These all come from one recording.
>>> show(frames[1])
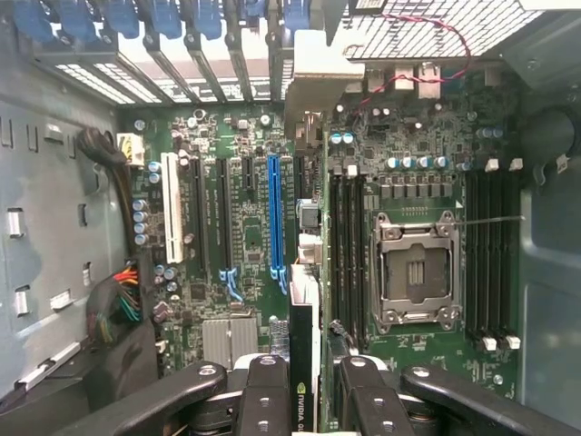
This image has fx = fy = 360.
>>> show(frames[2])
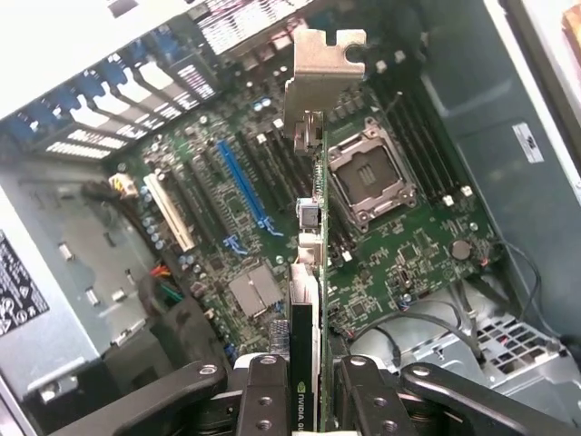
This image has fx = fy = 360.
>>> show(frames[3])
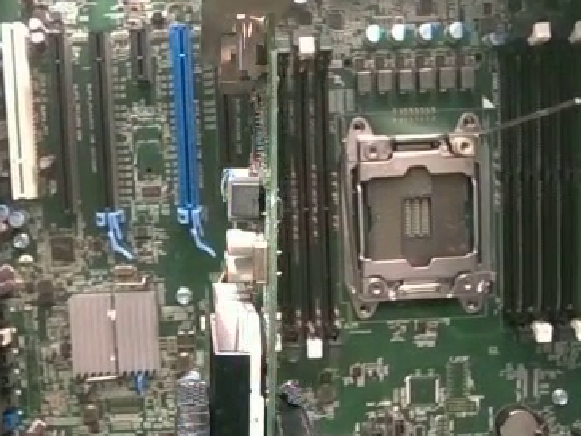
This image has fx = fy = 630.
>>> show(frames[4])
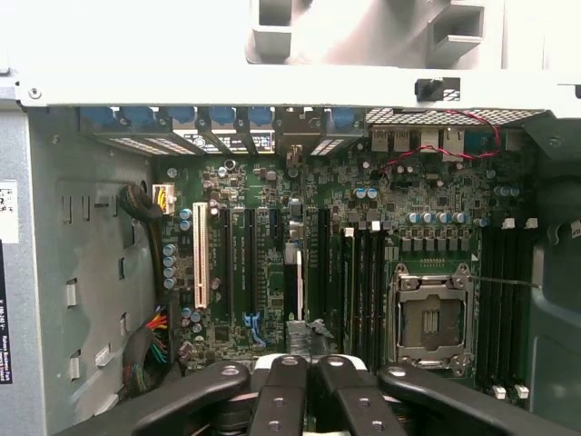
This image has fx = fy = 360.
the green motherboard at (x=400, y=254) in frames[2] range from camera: 37.4 centimetres
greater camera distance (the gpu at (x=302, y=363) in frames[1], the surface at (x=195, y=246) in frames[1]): the surface at (x=195, y=246) in frames[1]
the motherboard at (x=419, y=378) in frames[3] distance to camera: 34.0 centimetres
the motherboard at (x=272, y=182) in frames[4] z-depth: 30.0 centimetres
